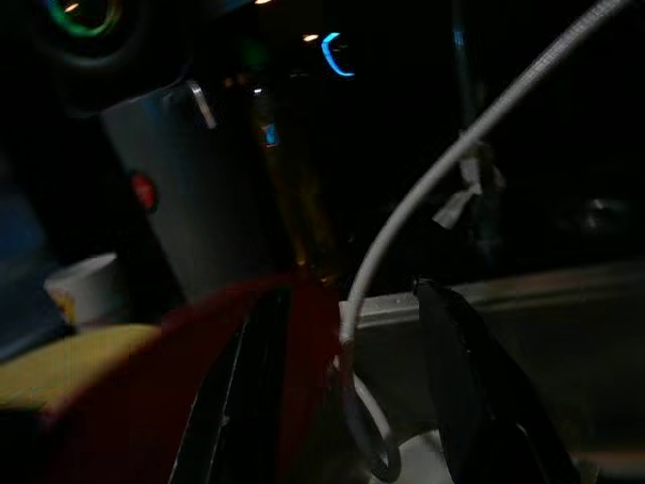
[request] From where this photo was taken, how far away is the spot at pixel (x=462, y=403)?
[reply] 2.9in
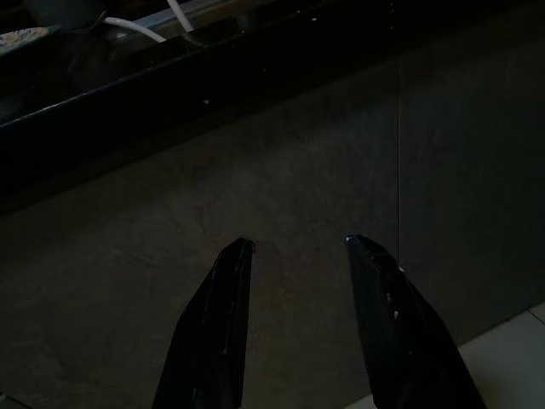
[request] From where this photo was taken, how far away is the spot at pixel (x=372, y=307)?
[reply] 3.4in
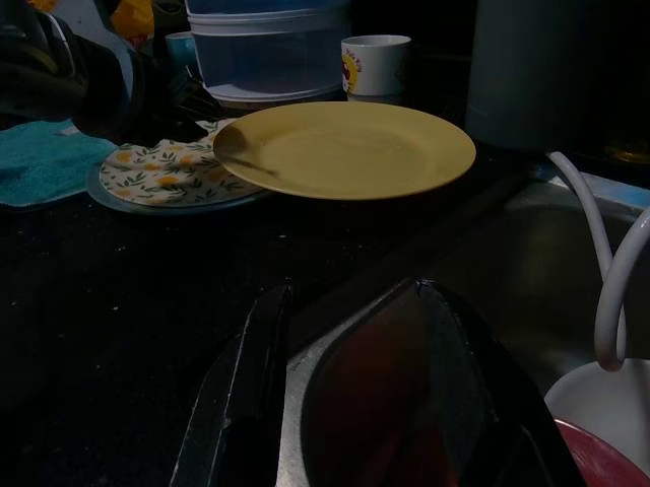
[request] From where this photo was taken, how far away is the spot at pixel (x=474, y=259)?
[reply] 13.5in
